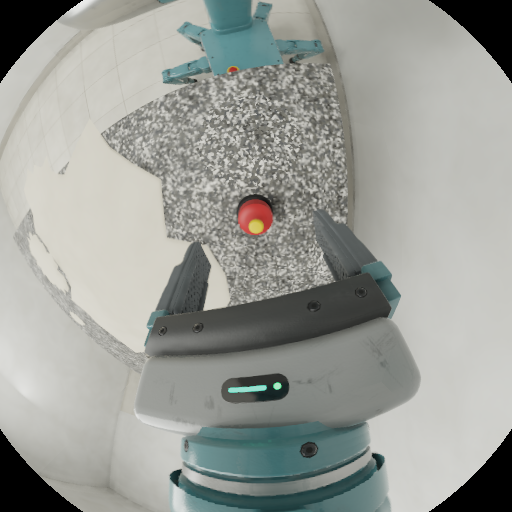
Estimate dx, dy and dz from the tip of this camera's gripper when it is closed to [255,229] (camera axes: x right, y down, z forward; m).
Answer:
(-0.003, -0.026, 0.123)

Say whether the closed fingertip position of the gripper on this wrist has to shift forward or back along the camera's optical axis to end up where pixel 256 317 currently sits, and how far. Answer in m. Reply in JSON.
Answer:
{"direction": "back", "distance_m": 0.090}

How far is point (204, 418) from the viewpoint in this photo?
36 millimetres

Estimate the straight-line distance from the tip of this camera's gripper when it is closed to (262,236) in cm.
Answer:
20.6

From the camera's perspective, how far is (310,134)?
0.248 m

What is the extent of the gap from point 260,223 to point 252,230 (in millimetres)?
16

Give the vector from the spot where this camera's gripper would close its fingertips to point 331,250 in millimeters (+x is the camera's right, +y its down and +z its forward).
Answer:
(46, 10, -42)

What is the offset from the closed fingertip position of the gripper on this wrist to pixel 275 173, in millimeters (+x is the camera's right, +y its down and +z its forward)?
(30, -124, 134)

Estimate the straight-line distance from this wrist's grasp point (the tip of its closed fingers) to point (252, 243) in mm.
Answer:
213

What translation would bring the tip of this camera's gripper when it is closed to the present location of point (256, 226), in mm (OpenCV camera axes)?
(-1, -30, 120)

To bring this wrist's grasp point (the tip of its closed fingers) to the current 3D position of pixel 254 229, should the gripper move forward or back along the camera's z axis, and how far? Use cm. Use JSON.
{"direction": "forward", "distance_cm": 12.2}

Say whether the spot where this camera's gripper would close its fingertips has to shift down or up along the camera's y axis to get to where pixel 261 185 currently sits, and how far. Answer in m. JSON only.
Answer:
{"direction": "up", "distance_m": 0.106}

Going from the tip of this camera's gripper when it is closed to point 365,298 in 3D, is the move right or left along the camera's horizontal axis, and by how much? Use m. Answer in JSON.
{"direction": "right", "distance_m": 0.035}

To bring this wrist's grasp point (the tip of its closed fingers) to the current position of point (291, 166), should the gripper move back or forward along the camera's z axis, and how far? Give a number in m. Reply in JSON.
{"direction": "forward", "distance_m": 0.128}

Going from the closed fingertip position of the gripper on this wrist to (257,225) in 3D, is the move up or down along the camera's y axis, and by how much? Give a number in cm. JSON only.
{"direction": "up", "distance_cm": 3.2}

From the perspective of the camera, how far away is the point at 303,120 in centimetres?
23.4

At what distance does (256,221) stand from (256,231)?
16 mm

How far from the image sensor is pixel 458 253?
0.306m

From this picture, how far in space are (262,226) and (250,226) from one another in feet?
0.058

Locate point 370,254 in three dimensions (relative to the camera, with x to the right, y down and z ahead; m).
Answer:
(0.058, -0.001, 0.083)
